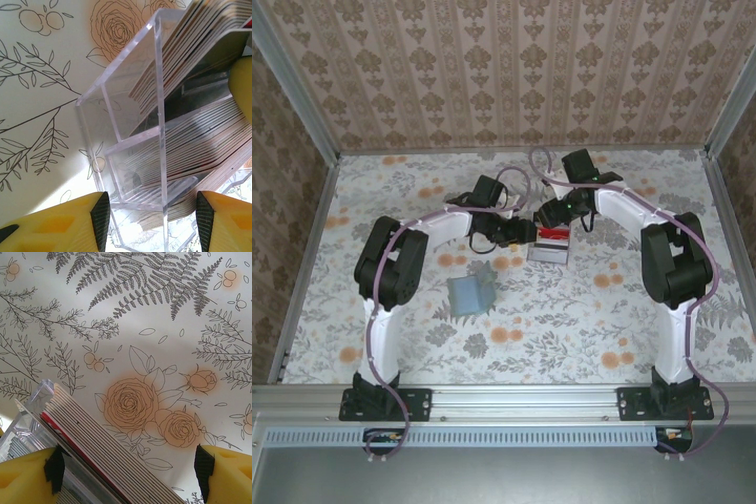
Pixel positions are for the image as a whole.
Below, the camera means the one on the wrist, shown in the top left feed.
Q: The distance from the gripper fingertips to the credit cards at (198, 152) is what in cm?
A: About 3.4 centimetres.
